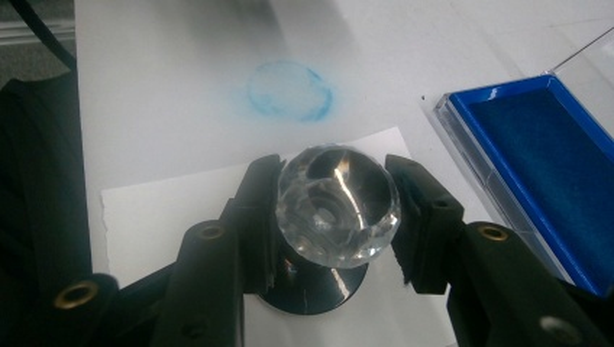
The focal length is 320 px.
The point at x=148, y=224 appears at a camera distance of 5 in.
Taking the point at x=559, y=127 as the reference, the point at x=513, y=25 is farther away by 3 in.
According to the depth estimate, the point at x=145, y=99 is 6 in from the camera.
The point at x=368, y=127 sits 7 in from the camera.
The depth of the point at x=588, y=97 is 9 in.
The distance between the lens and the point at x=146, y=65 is 7 in.
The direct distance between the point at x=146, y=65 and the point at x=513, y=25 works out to 11 in.
